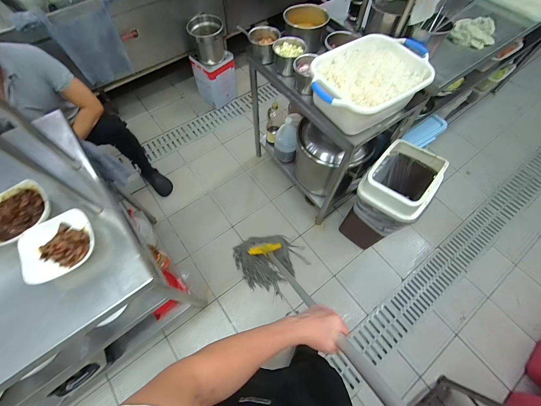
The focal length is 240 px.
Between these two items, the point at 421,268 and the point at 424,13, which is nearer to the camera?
the point at 424,13

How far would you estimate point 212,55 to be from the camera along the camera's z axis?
1706 mm

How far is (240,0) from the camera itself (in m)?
1.730

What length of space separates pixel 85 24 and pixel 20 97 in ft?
1.662

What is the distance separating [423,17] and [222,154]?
137.1cm

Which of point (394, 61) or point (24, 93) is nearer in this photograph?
point (394, 61)

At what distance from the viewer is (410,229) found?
1.557 meters

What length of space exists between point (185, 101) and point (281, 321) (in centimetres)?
218.2

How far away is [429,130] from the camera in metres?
1.362

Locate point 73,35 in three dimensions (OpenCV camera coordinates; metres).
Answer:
(-1.013, -0.865, 1.247)

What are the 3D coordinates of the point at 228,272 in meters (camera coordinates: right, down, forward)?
(-0.248, 0.412, 1.442)

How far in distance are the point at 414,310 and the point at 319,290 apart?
1.787ft

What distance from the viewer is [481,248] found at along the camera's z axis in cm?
156.8

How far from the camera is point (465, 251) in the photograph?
5.147ft

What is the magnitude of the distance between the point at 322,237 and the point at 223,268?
0.637 meters

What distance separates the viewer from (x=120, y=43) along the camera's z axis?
4.691 feet

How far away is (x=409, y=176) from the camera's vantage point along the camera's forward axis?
123.7cm

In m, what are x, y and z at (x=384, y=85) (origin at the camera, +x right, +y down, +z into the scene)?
(0.390, -0.402, 0.826)

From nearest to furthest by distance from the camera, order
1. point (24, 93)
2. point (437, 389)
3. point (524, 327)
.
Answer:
point (24, 93)
point (437, 389)
point (524, 327)

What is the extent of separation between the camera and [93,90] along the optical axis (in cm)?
165.3

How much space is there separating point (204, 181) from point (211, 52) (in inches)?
35.29

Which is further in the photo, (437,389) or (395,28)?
(437,389)

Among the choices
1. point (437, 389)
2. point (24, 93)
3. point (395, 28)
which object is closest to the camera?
point (395, 28)
